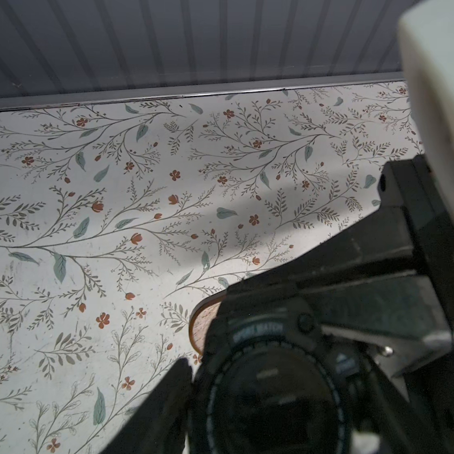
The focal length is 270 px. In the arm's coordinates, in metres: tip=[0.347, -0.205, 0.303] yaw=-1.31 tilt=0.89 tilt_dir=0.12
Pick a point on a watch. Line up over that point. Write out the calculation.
Watch: pixel (271, 393)
Spot straight below the gripper: (268, 370)
Offset right in the image ≈ -0.003 m
Offset up in the image ≈ -0.004 m
Image right, in the arm's axes = (cos(yaw), sin(yaw)) = (cos(-1.31), sin(-1.31)) = (0.258, -0.966)
Image up, in the arm's axes = (-sin(yaw), cos(yaw)) = (0.966, 0.258)
Move = offset right × image right + offset up × image up = -0.003 × (0.258, -0.966) + (-0.004) × (0.966, 0.258) = (-0.005, 0.002) m
New position = tip + move = (0.347, -0.205) + (-0.005, 0.002) = (0.342, -0.203) m
Distance to move = √((-0.005)² + 0.002²) = 0.005 m
Already lined up (within 0.02 m)? 0.005 < 0.02, so yes
